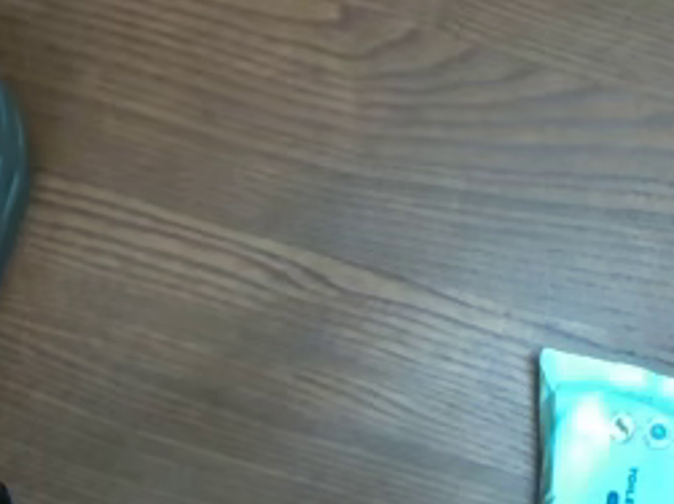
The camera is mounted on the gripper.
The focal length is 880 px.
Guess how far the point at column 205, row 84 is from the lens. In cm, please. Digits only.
42.9
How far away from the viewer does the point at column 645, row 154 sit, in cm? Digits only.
41.2
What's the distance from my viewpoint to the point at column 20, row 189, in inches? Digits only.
15.6
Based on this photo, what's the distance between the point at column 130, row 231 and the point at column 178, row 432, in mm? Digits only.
94
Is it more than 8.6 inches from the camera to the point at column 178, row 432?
yes
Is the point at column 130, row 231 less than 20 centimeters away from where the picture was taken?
no
